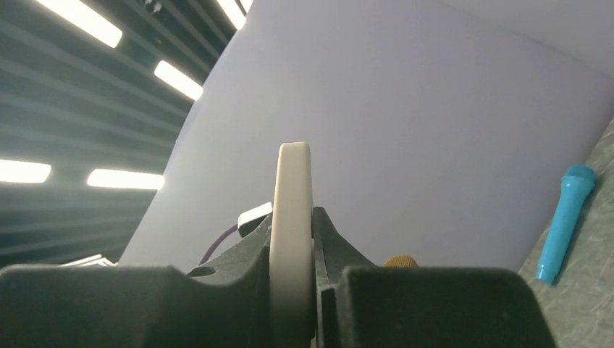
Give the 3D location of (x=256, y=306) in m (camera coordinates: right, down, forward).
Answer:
(-0.013, 0.030, 0.071)

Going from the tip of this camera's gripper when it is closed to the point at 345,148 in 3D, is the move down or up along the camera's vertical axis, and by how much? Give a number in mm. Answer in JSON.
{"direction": "up", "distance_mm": 77}

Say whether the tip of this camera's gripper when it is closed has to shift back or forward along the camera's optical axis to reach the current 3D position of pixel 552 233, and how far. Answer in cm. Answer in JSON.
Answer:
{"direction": "forward", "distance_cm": 42.6}

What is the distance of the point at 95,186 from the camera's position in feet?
7.78

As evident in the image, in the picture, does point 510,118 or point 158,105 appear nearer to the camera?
point 510,118

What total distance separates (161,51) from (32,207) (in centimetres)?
134.0

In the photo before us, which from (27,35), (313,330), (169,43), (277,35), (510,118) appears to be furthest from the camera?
(169,43)

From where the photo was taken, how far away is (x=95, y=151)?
7.193 feet

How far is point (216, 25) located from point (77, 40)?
3.371 ft

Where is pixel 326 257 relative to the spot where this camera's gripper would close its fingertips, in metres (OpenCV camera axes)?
(0.010, 0.004, -0.064)

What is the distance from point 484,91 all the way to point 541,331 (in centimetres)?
82.2

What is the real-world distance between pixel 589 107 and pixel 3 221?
2.87 meters

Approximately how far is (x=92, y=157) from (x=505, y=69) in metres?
2.50

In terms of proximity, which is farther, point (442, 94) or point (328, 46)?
point (328, 46)

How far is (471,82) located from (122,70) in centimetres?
208.8

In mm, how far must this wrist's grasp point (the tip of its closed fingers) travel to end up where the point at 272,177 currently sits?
667

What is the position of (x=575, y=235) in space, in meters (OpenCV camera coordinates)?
(0.478, 0.115, 0.565)

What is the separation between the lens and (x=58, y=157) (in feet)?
6.51

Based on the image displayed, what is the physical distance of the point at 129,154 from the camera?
2.49 m

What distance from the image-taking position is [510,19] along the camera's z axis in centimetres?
69.3

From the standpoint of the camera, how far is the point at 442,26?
0.75 metres

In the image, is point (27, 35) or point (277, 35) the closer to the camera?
point (277, 35)

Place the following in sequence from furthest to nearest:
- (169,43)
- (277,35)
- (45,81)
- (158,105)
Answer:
(158,105) > (169,43) > (45,81) > (277,35)

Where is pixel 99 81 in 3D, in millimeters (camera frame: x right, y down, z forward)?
(-1315, -560, 1918)

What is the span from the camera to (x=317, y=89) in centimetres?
79.7

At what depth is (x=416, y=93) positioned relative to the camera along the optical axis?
75.6 cm

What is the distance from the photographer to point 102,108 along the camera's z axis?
6.700ft
